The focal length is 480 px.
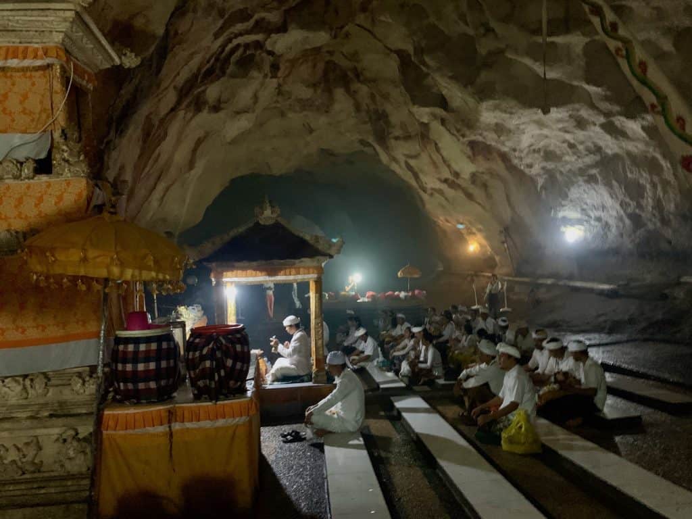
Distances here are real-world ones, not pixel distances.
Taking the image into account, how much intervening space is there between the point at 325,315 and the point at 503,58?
10795mm

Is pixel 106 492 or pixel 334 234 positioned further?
pixel 334 234

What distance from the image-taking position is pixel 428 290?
2509 cm

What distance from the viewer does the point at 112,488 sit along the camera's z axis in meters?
4.86

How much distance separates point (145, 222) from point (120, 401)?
862 cm

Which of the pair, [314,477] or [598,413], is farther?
[598,413]

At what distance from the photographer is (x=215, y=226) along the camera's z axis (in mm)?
24844

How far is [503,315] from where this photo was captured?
18.5 metres

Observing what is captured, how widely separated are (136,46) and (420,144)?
1121 cm

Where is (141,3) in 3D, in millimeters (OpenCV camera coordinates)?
(-3472, -4344, 8078)

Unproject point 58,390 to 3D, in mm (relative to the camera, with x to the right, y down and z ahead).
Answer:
(-2893, 1322, 4785)

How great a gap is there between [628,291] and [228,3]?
13184 millimetres

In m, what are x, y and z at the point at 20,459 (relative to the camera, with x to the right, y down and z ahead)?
(-3.21, 1.98, 4.70)

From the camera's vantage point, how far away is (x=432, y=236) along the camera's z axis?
26047 millimetres

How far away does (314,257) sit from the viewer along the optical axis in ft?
32.0

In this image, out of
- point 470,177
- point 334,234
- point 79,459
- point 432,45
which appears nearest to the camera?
point 79,459

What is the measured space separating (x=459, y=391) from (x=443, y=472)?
3244mm

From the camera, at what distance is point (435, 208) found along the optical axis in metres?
21.6

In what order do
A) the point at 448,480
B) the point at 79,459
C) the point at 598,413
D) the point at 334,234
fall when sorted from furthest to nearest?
the point at 334,234
the point at 598,413
the point at 448,480
the point at 79,459

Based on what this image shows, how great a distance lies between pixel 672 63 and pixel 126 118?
10901 millimetres

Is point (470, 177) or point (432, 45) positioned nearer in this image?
point (432, 45)

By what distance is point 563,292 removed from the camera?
54.6 ft

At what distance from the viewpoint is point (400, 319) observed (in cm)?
1393
